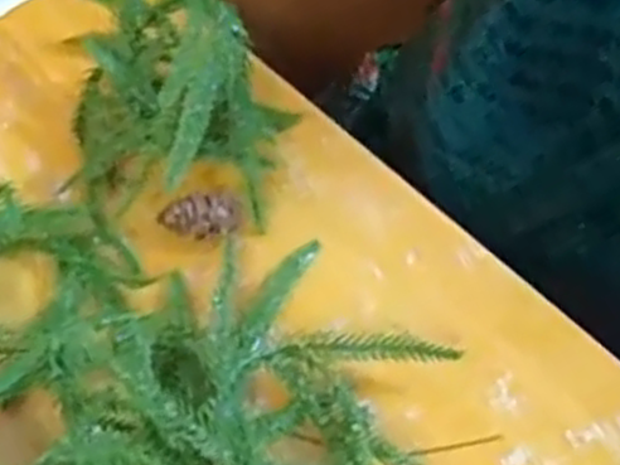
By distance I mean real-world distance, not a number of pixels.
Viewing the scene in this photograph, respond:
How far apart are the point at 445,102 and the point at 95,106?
0.236 m

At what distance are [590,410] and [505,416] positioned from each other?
0.111 ft

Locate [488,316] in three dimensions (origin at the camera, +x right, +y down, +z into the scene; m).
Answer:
(0.075, 0.035, 0.388)

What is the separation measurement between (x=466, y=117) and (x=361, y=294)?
0.219 metres

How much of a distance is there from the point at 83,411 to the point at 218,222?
101mm

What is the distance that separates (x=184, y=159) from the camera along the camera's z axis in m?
0.378

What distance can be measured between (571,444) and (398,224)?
11.9 cm

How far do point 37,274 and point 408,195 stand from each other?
0.544 ft

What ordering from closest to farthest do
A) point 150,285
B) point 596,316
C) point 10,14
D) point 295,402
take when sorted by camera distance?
point 295,402
point 150,285
point 10,14
point 596,316

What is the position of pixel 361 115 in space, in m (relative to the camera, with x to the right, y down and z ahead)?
(0.044, -0.100, 0.803)

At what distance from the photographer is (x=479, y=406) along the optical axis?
371mm

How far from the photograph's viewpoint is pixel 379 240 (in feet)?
1.337

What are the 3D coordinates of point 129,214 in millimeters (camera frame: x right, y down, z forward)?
(-80, -8, 420)

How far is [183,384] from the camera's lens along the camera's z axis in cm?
37.4

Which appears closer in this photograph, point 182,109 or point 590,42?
point 182,109

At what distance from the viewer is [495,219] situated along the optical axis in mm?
602

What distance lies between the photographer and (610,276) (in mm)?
577

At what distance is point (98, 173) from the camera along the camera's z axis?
1.376 ft

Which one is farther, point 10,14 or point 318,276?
point 10,14

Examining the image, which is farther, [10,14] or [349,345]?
[10,14]

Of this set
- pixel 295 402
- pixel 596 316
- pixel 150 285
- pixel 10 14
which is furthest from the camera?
pixel 596 316

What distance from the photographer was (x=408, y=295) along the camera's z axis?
1.296 feet

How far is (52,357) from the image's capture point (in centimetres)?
34.8
